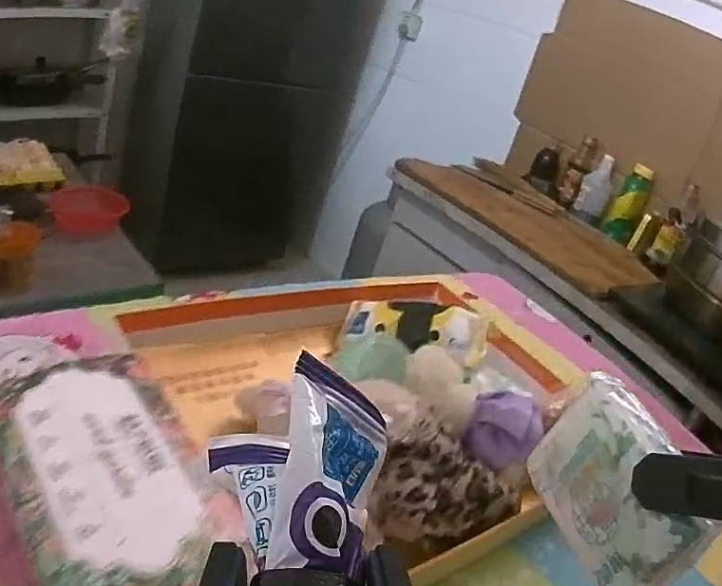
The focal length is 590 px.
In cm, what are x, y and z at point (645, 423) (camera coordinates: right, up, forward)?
(10.3, -4.2, 18.9)

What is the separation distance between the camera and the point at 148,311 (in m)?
0.36

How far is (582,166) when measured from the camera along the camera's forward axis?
5.080 feet

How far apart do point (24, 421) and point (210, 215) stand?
194.6 cm

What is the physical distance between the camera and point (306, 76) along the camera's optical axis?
79.70 inches

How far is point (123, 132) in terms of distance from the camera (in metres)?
2.11

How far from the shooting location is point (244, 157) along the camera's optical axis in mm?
2050

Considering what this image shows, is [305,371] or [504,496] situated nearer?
[305,371]

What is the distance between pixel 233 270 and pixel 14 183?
116.5 centimetres

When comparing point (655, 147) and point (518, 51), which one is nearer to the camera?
point (655, 147)

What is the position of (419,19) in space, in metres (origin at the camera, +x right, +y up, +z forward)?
(0.223, 1.004, 1.968)

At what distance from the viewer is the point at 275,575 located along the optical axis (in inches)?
3.81

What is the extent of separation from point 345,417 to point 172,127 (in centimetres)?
190.8

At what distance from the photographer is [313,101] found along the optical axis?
2.11 meters

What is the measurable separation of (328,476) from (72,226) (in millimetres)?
1151

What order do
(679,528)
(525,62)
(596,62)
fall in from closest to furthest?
1. (679,528)
2. (596,62)
3. (525,62)

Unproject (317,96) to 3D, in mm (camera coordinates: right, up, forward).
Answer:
(-147, 740, 2105)

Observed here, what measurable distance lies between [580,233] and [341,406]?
1344mm

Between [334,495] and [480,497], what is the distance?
186mm

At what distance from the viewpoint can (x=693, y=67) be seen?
1.29m

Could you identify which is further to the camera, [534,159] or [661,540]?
[534,159]

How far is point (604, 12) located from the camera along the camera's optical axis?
4.758 ft

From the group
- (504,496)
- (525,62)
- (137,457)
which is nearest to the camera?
(137,457)
